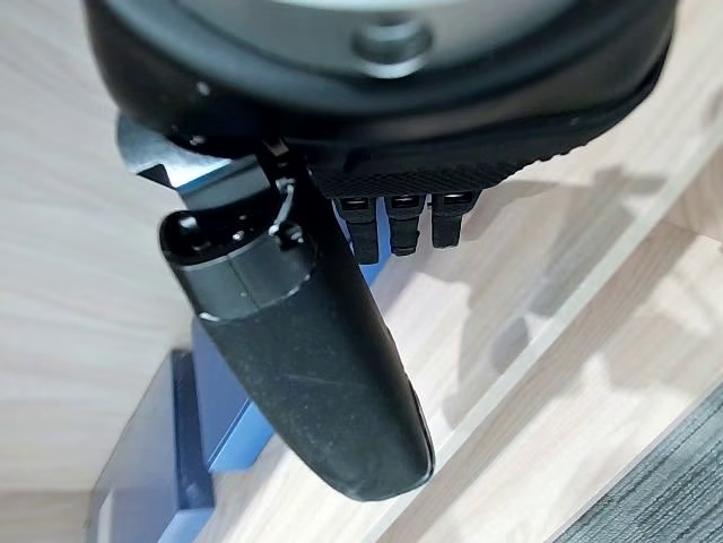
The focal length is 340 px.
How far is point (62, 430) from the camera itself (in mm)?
399

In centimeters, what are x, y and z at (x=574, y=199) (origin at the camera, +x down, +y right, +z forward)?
(-3.5, 9.1, 14.4)

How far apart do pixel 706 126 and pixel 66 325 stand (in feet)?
1.55

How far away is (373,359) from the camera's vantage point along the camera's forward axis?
6.9 centimetres

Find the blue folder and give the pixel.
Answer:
(170, 451)

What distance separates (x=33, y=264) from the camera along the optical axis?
29.4cm

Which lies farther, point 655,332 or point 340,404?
point 655,332

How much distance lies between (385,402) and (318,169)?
0.164 feet

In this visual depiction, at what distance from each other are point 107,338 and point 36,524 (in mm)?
319

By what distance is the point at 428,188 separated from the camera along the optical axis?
0.242ft

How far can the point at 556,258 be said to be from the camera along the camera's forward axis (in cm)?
14.2

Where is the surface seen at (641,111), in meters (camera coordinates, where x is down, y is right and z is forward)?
(-0.066, 0.109, 0.131)

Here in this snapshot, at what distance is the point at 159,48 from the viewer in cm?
4.2

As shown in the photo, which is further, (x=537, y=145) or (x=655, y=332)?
(x=655, y=332)

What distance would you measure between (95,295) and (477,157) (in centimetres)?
38.9

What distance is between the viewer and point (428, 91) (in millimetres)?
45

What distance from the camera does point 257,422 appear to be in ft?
0.87
